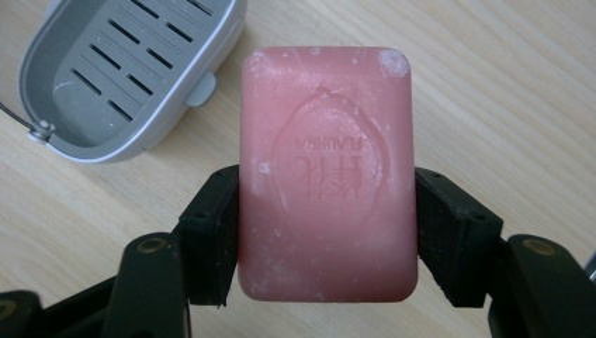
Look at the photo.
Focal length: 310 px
* **camera depth of the dish @ (120, 64):** 15.6 centimeters
* **camera depth of the surface at (79, 169):** 19.2 centimeters
* **camera depth of the surface at (287, 240):** 8.4 centimeters
* **camera depth of the surface at (169, 265):** 6.0 centimeters
* **camera depth of the surface at (87, 165):** 19.2 centimeters
